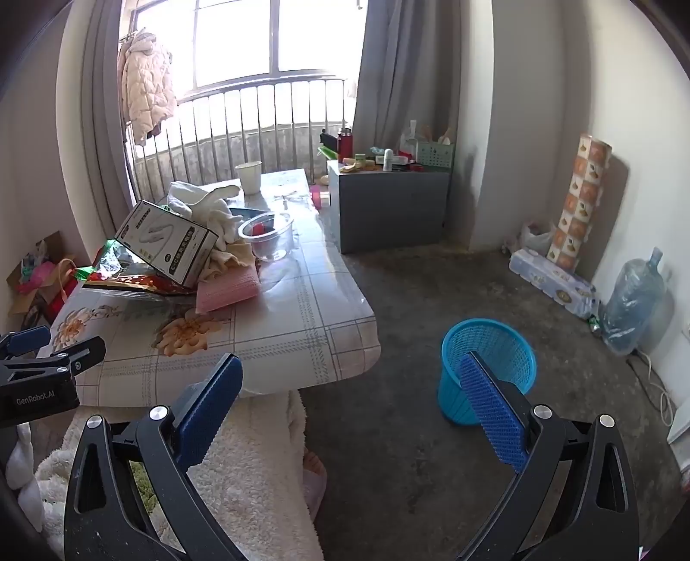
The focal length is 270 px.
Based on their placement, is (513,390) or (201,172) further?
(201,172)

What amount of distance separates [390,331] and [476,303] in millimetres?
403

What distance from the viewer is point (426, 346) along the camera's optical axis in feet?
2.75

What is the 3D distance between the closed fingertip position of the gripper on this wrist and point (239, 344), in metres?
0.18

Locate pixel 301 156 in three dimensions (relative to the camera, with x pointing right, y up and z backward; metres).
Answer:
(-0.454, 1.149, -2.141)

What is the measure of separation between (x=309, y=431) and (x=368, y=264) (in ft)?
2.64

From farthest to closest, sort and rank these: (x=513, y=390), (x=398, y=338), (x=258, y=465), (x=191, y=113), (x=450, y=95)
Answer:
1. (x=191, y=113)
2. (x=450, y=95)
3. (x=398, y=338)
4. (x=258, y=465)
5. (x=513, y=390)

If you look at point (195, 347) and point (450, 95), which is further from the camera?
point (450, 95)

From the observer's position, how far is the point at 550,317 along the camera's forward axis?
918mm

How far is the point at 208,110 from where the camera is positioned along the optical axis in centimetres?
167.2

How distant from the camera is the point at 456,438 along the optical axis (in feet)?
1.89

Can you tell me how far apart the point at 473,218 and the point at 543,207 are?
0.56 m

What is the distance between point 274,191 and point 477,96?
107.2 centimetres

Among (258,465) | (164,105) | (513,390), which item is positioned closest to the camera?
(513,390)

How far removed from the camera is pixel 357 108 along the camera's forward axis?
1143mm

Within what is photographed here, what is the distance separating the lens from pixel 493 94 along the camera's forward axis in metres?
0.83

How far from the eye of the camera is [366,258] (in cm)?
126.7

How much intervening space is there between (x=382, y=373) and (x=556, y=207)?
1419 mm

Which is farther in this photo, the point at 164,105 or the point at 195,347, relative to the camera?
the point at 164,105

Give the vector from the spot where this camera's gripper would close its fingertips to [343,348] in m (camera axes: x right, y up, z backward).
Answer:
(-0.010, -0.027, -0.132)

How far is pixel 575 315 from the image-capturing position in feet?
2.98

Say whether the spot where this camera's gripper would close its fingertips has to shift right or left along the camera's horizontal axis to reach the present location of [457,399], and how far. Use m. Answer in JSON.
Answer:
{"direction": "right", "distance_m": 0.244}

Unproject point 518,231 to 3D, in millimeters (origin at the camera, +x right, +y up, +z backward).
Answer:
(980, 311, -1324)

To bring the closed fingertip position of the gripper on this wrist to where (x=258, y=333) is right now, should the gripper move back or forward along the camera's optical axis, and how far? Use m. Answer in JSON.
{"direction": "forward", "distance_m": 0.141}

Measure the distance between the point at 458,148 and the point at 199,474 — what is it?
1563mm

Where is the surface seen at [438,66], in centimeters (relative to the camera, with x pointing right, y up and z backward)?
(46.3, 117.1, -100.2)

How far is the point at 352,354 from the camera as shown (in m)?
0.26
